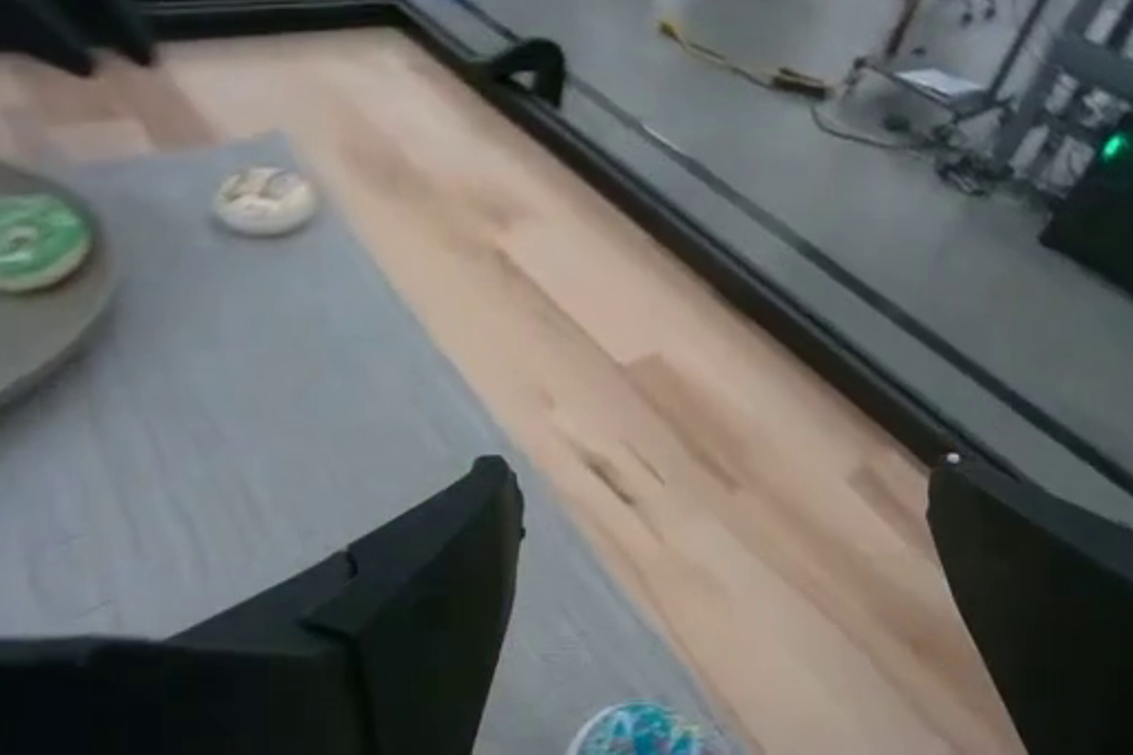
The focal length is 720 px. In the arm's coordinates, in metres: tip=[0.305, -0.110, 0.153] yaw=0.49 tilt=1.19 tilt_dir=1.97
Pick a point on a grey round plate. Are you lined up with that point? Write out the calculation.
Grey round plate: pixel (18, 332)
Spot straight below the gripper: below the picture
Gap right in the picture ≈ -0.250 m
Gap up in the picture ≈ 0.158 m
Picture right, in the arm's axes = (cos(yaw), sin(yaw)) = (cos(0.49), sin(0.49)) = (0.882, 0.471)
Picture up, in the arm's axes = (-sin(yaw), cos(yaw)) = (-0.471, 0.882)
Move = gap right · picture right + gap up · picture up = -0.250 · (0.882, 0.471) + 0.158 · (-0.471, 0.882) = (-0.295, 0.022) m
New position = tip + move = (0.305, -0.110) + (-0.295, 0.022) = (0.010, -0.088) m
Length of the move = √((-0.295)² + 0.022²) = 0.296 m
Lined up (within 0.02 m)? 0.296 ≥ 0.02, so no
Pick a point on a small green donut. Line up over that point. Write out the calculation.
Small green donut: pixel (23, 237)
Spot straight below the gripper: below the picture
Gap right in the picture ≈ -0.268 m
Gap up in the picture ≈ 0.199 m
Picture right, in the arm's axes = (cos(yaw), sin(yaw)) = (cos(0.49), sin(0.49)) = (0.882, 0.471)
Picture up, in the arm's axes = (-sin(yaw), cos(yaw)) = (-0.471, 0.882)
Move = gap right · picture right + gap up · picture up = -0.268 · (0.882, 0.471) + 0.199 · (-0.471, 0.882) = (-0.330, 0.049) m
New position = tip + move = (0.305, -0.110) + (-0.330, 0.049) = (-0.025, -0.061) m
Length of the move = √((-0.330)² + 0.049²) = 0.334 m
Lined up to begin with (within 0.02 m)? 0.334 ≥ 0.02, so no
